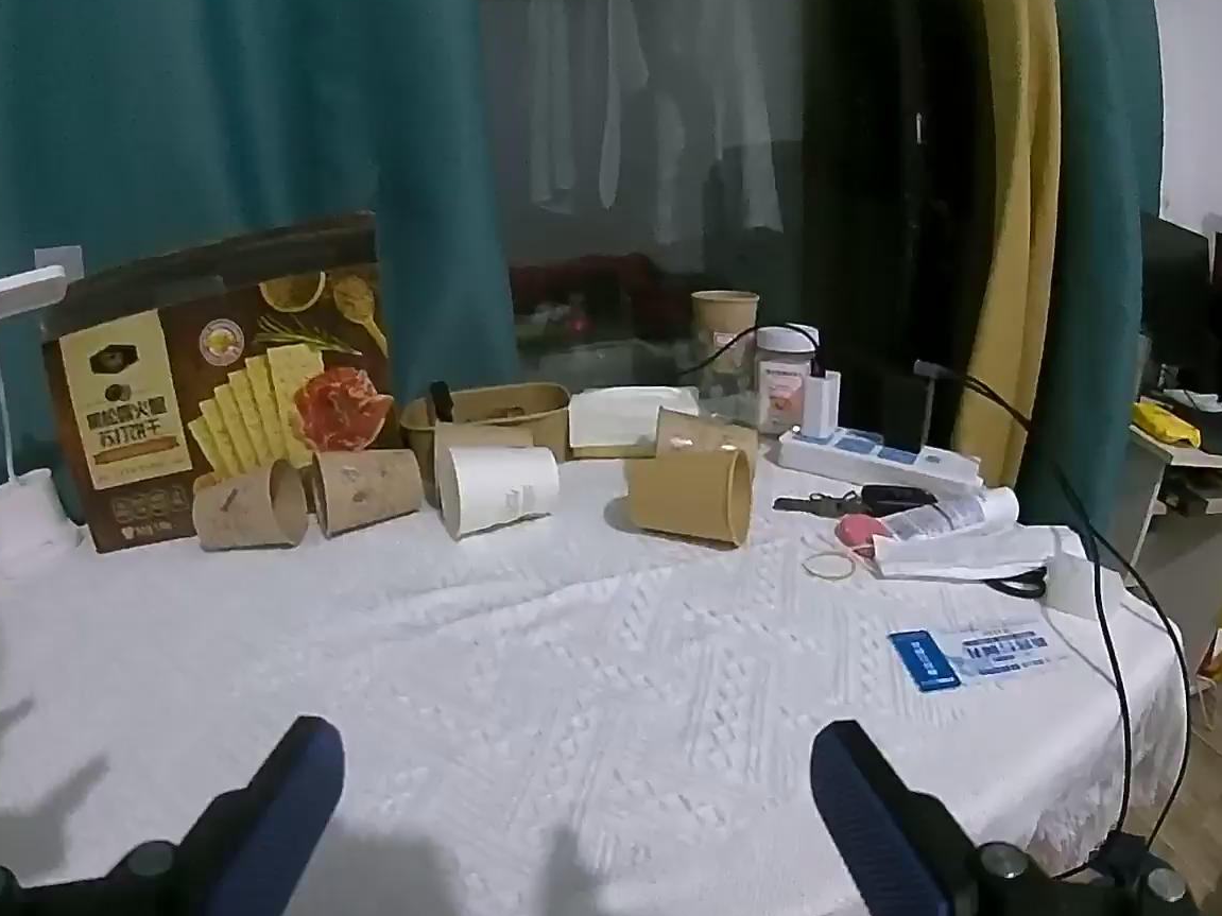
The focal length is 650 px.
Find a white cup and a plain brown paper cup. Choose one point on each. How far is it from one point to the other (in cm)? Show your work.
White cup: pixel (495, 486), depth ≈ 48.7 cm
Plain brown paper cup: pixel (253, 510), depth ≈ 48.0 cm
Gap across the image ≈ 19.9 cm
Depth gap = 48.7 − 48.0 = 0.7 cm
Distance = √(gap across the image² + depth gap²) = √(19.9² + 0.7²) = 19.9 cm
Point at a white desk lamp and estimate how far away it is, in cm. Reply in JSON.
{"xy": [29, 524], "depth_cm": 50.1}
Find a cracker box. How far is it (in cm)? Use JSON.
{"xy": [235, 357], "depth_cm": 48.9}
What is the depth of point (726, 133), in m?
1.095
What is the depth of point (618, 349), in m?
1.070
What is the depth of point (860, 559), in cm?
43.7
